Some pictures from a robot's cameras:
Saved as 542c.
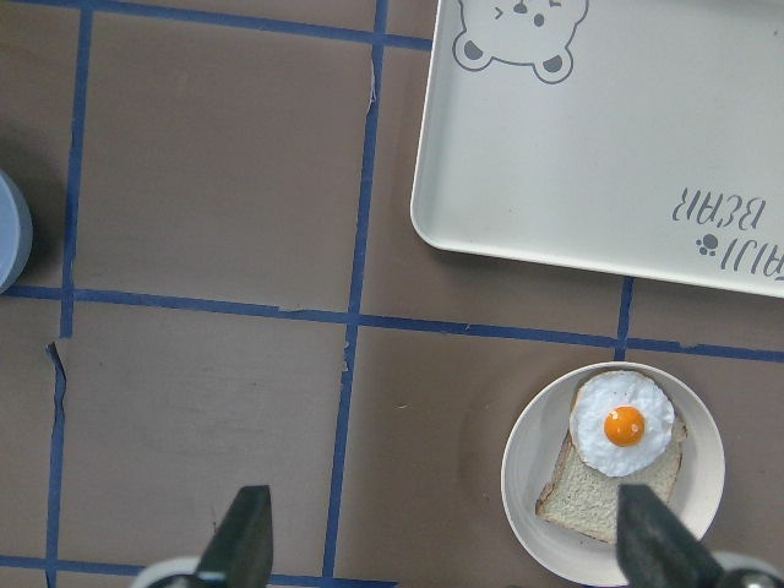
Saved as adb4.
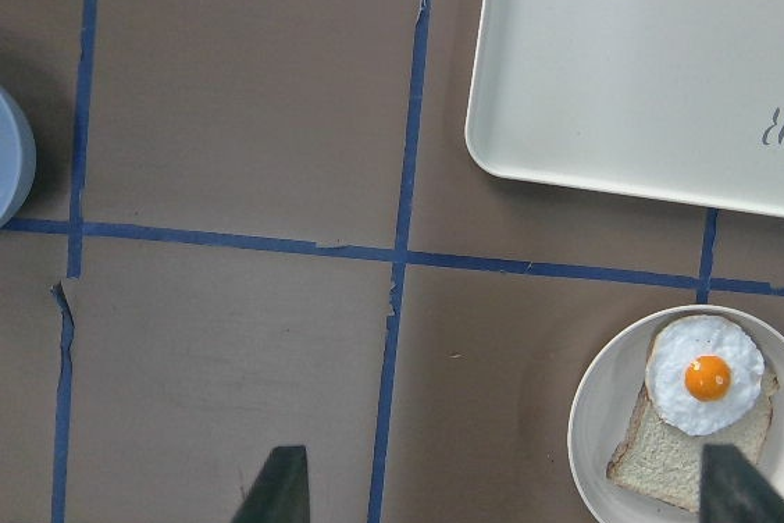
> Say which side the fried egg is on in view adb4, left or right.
right
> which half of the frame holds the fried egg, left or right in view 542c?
right
